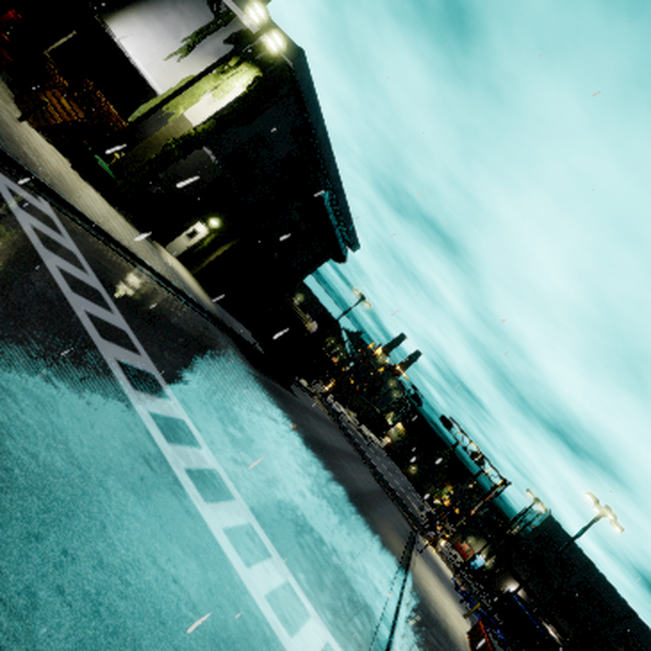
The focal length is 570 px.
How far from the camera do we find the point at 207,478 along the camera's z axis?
1235 cm

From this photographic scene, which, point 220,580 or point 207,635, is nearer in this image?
point 207,635

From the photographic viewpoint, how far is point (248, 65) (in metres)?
24.8

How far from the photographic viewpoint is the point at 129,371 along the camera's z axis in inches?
498

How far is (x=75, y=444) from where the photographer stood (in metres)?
8.37

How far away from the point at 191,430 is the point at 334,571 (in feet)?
20.1

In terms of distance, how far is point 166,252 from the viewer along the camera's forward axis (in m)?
31.0

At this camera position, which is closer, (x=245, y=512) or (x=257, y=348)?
(x=245, y=512)

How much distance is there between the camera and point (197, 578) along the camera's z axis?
8842 mm

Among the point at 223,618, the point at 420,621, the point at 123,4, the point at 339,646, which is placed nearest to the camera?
the point at 223,618

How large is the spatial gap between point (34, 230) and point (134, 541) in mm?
8762

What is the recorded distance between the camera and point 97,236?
62.6ft

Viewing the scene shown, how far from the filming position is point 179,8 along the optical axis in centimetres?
2705

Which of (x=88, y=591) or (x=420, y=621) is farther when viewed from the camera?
(x=420, y=621)

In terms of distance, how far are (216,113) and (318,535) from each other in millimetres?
17702

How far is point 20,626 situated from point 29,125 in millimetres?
21353

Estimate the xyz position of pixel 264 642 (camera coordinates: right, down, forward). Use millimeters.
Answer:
(-928, 4919, 9382)

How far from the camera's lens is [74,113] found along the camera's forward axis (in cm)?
2265

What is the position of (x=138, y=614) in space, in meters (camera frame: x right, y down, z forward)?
(-2.15, 3.29, 6.95)

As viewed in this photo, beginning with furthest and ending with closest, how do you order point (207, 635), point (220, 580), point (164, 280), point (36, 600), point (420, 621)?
point (164, 280) > point (420, 621) > point (220, 580) > point (207, 635) > point (36, 600)

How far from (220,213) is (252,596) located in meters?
24.4

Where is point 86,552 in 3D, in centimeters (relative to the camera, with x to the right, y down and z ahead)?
(-273, 256, 689)

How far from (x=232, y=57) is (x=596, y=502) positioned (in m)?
29.3
